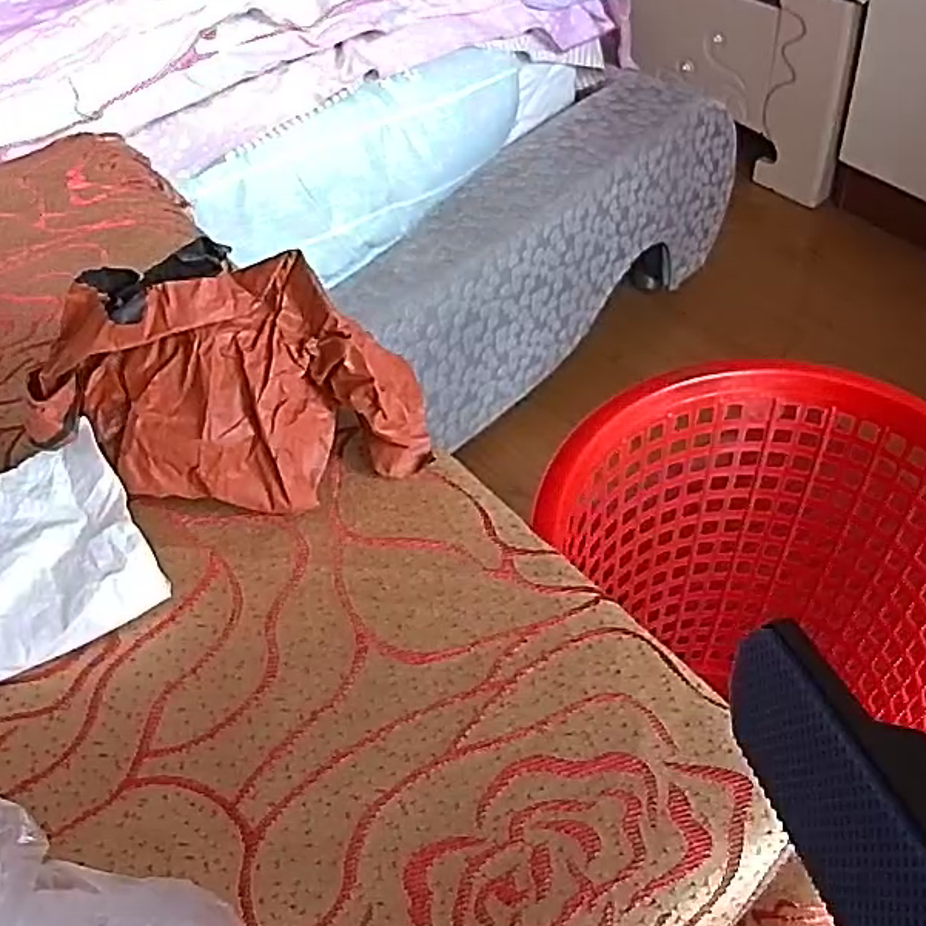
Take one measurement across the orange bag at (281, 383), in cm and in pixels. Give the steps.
Real span ≈ 10.3 cm
Edges: (43, 359), (423, 398)
Apparent span = √((423 - 43)² + (398 - 359)²) = 382 px
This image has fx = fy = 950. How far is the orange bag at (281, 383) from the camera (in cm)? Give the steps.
Distance from the camera = focal length × real span / apparent span = 950 × 10.3 / 382 = 25.6 cm
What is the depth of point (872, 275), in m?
1.357
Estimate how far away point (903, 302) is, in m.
1.300
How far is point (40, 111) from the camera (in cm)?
71.4
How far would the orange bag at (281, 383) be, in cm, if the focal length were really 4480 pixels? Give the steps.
Distance from the camera = focal length × real span / apparent span = 4480 × 10.3 / 382 = 120.8 cm
